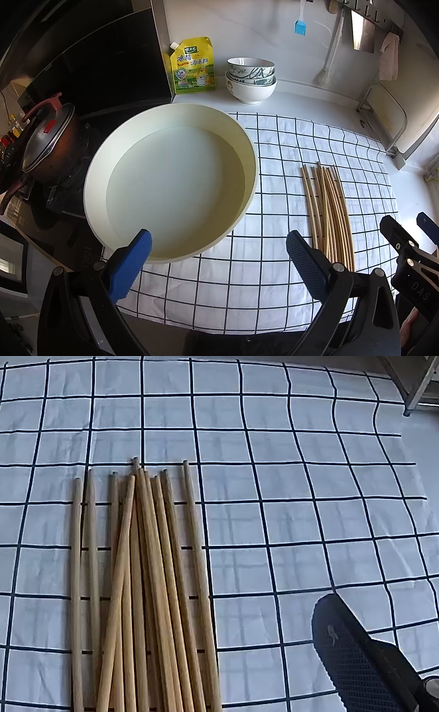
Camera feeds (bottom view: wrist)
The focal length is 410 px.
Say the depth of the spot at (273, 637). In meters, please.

About 0.277 meters from the camera.

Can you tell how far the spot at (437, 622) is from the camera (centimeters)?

That's 29.6 centimeters.

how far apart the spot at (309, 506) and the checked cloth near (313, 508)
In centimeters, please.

Roughly 0.3 centimeters in a straight line.

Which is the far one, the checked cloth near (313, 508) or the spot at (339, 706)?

It would be the checked cloth near (313, 508).

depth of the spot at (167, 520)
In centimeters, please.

Looks like 30.4 centimeters.

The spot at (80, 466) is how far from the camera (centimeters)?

31.8 centimeters.

